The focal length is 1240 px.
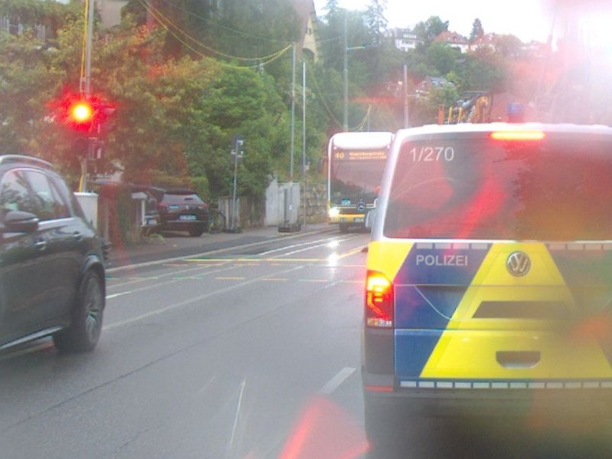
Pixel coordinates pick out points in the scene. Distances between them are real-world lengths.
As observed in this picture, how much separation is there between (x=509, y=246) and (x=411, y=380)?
906mm

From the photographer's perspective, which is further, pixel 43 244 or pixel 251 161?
pixel 251 161

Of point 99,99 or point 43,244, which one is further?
point 99,99

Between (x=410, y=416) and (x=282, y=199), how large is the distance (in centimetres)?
4246

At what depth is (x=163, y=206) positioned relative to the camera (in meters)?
37.1

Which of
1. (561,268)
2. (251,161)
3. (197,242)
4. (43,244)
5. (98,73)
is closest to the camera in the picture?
(561,268)

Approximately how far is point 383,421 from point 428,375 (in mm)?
356

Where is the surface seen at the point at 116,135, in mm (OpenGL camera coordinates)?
(-4266, 2056, -29018)

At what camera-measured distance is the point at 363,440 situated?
24.0 ft

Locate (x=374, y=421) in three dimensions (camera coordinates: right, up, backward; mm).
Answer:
(391, -1038, -7062)

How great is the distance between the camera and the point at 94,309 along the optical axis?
12553 mm

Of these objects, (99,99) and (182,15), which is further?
(182,15)

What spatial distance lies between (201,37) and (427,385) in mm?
43004

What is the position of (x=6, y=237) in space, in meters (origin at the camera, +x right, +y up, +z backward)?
(-2.34, -0.06, -10.25)

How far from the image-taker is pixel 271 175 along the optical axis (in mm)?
46965

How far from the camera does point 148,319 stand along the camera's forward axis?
15294 mm

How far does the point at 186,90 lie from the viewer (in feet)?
102

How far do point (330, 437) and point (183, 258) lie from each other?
20.1m

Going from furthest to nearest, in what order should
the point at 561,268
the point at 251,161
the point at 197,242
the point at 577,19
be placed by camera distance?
the point at 577,19 > the point at 251,161 > the point at 197,242 > the point at 561,268

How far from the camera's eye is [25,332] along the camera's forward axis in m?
10.6

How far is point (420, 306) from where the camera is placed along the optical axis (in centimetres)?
702

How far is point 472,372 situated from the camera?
6.93 m

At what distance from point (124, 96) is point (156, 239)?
18.1 ft
